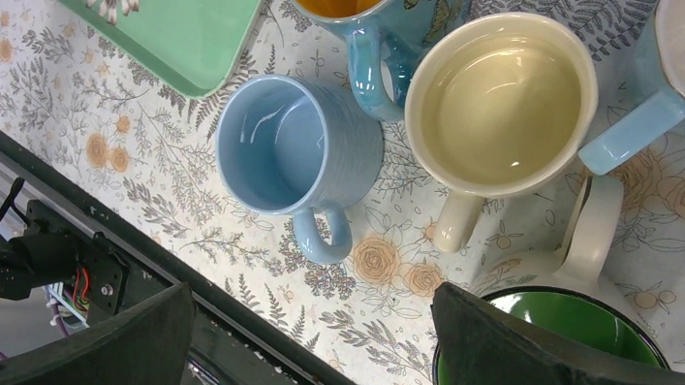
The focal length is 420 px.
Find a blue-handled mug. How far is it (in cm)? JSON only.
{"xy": [389, 29], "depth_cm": 22.2}
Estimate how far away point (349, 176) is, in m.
0.287
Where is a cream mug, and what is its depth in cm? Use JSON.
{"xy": [503, 92], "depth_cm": 27.7}
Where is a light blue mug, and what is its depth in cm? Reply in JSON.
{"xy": [297, 147], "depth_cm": 35.5}
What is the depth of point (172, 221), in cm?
44.5
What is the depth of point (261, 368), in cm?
41.5
